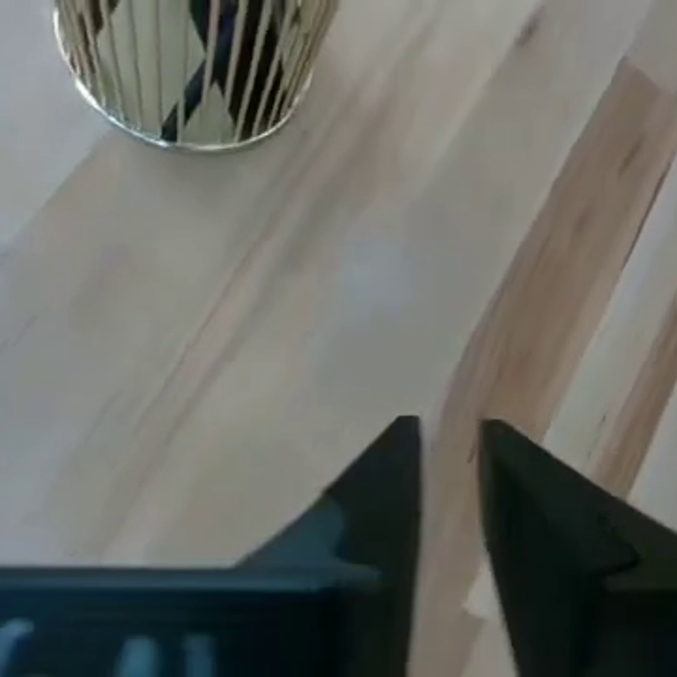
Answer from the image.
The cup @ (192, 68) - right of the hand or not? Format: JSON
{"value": false}
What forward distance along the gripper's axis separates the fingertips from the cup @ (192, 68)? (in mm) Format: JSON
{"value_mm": 84}
